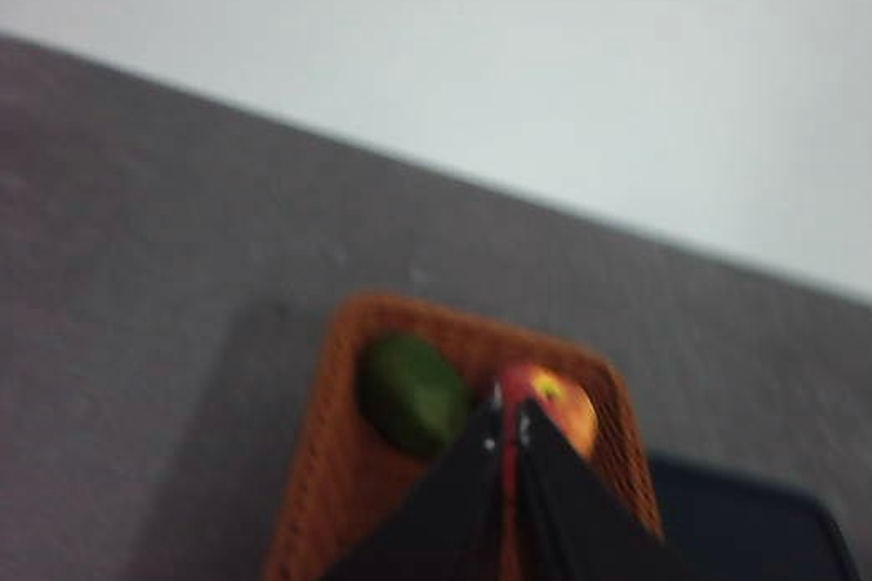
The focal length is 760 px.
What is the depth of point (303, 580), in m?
0.324
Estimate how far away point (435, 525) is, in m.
0.086
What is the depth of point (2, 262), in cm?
47.9
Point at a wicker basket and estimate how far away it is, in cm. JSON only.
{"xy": [333, 505], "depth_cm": 38.3}
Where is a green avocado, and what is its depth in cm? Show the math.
Location: (415, 396)
Edge pixels: (377, 427), (445, 359)
Apparent size = sqrt((445 - 377)**2 + (427 - 359)**2) = 96 px
Actual size ~ 5.6 cm
Depth = focal length * actual size / apparent size = 760 * 5.6 / 96 = 44.3 cm
